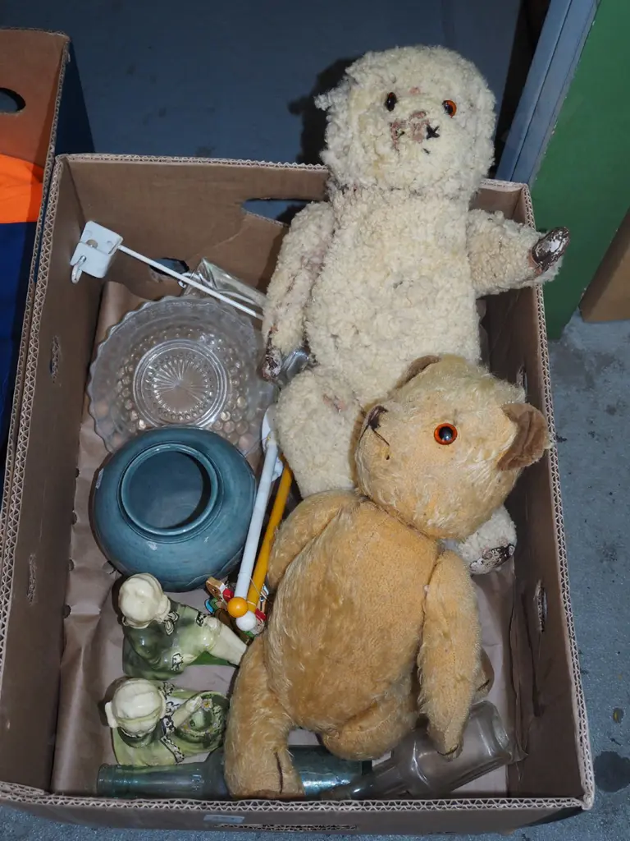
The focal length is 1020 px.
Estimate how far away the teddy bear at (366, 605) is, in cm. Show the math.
Endpoints: (422, 359), (299, 797)
Physical size: about 37.2 cm
Size in the image = sqrt((422 - 299)^2 + (797 - 359)^2) = 455 px
Distance = focal length * physical size / size in the image = 1020 * 37.2 / 455 = 83.4 cm
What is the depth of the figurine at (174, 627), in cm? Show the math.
Endpoints: (123, 644), (246, 645)
Physical size: about 10.5 cm
Size in the image = sqrt((246 - 123)^2 + (645 - 644)^2) = 123 px
Distance = focal length * physical size / size in the image = 1020 * 10.5 / 123 = 87.1 cm
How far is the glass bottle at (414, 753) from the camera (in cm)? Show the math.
Endpoints: (323, 798), (498, 711)
Physical size: about 16.4 cm
Size in the image = sqrt((498 - 323)^2 + (798 - 711)^2) = 195 px
Distance = focal length * physical size / size in the image = 1020 * 16.4 / 195 = 85.8 cm
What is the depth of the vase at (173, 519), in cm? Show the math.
Endpoints: (89, 504), (253, 504)
Physical size: about 14.8 cm
Size in the image = 253 - 89 = 164 px
Distance = focal length * physical size / size in the image = 1020 * 14.8 / 164 = 92.0 cm
